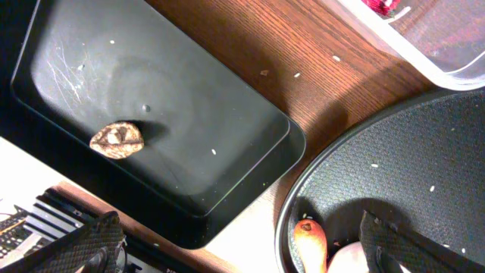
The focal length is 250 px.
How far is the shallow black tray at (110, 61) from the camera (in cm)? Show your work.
True span ≈ 26.2 cm
Edges: (25, 39), (264, 189)
Apparent span = √((264 − 25)² + (189 − 39)²) = 282 px
Distance = focal length × true span / apparent span = 250 × 26.2 / 282 = 23.2 cm
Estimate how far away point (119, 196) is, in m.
0.26
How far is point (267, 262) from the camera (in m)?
0.32
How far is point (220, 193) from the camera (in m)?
0.28
